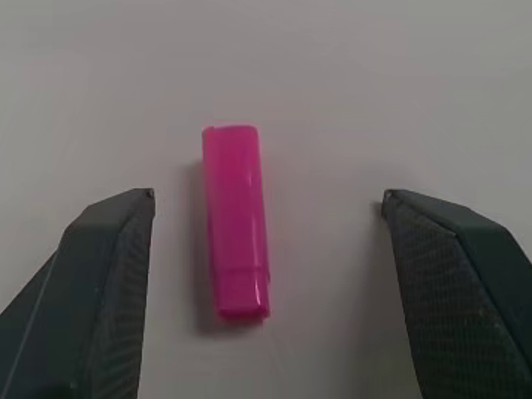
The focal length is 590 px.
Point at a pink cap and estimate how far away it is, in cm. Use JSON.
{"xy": [232, 147], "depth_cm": 10.7}
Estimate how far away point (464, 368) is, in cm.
7.0
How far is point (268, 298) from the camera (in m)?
0.098
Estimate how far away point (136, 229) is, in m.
0.092
